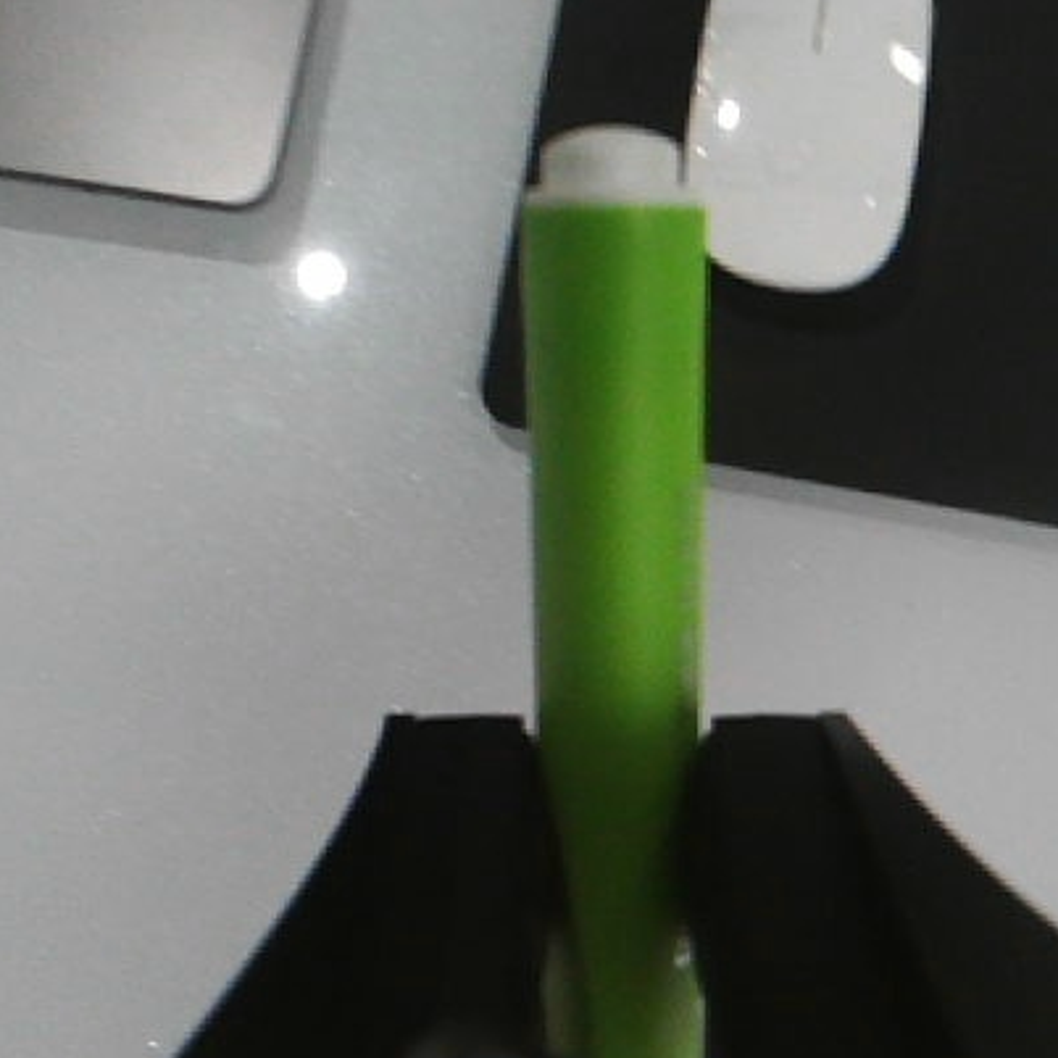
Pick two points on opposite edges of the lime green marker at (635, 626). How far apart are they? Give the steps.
True size ≈ 1.3 cm
Opposite edges: (538, 626), (698, 626)
Apparent size = 698 − 538 = 160 px
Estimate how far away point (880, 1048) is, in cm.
7.8
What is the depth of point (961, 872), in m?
0.09
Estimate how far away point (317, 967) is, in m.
0.08
